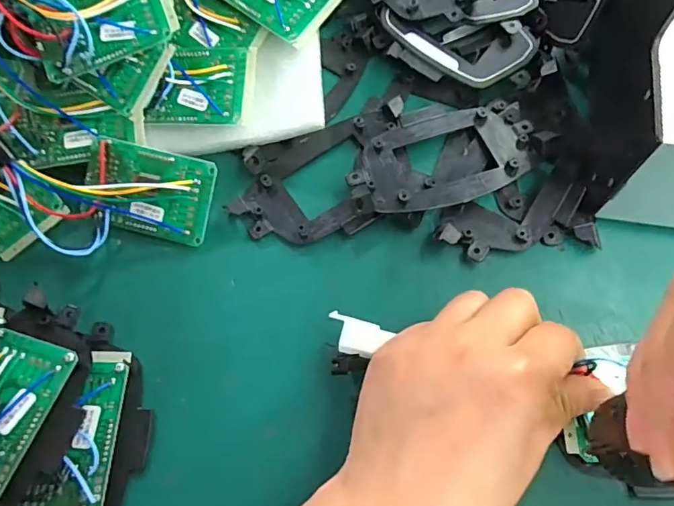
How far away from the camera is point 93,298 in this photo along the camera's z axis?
0.286 metres

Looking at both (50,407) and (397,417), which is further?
(50,407)

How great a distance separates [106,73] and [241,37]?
0.274 feet

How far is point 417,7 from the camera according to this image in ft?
1.033

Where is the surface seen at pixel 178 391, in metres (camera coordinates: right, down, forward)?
(-0.082, 0.072, 0.262)

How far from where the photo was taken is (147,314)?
0.917 feet

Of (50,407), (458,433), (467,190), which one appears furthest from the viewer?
(467,190)

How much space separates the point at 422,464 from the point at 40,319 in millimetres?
208

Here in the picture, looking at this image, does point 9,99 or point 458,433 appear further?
point 9,99

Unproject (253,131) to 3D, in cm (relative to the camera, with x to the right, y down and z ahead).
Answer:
(-5.0, -7.3, 30.1)

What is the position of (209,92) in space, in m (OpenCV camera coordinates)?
(-0.077, -0.098, 0.305)

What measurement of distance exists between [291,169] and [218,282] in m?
0.082

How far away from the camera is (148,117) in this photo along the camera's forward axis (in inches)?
12.13

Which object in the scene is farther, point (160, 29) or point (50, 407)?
point (160, 29)

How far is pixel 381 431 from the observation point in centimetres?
20.3

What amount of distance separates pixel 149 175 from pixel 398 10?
0.613 feet

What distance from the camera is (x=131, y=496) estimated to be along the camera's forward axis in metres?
0.246

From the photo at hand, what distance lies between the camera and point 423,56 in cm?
31.3

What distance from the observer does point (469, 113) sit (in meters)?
0.305

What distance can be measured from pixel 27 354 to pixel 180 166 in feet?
0.405

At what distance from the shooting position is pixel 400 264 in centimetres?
28.0

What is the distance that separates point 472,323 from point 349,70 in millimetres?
201

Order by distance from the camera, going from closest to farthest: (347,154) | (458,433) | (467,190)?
(458,433)
(467,190)
(347,154)
